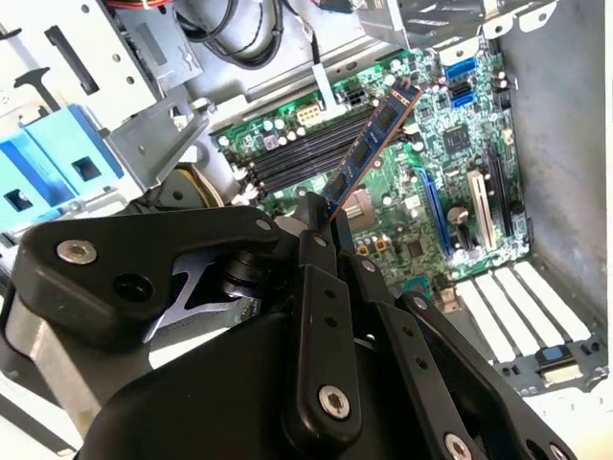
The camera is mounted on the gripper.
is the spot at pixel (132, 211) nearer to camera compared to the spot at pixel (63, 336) No
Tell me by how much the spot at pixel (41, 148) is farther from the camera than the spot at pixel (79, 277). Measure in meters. Depth difference is 0.111 m.
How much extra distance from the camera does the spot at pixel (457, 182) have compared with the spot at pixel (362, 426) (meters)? Looks like 0.288 m.
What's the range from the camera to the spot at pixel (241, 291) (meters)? It's 0.112 m away.
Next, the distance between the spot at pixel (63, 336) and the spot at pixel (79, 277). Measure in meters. Roughly 0.011 m in a straight line.
